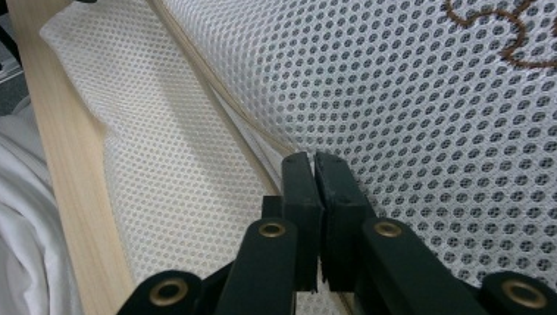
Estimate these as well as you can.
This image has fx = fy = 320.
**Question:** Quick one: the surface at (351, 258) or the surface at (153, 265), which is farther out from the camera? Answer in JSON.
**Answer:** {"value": "surface at (153, 265)"}

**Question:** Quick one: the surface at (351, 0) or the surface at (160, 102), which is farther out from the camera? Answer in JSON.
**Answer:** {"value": "surface at (160, 102)"}

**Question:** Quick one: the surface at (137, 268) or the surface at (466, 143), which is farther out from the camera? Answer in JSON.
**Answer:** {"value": "surface at (137, 268)"}

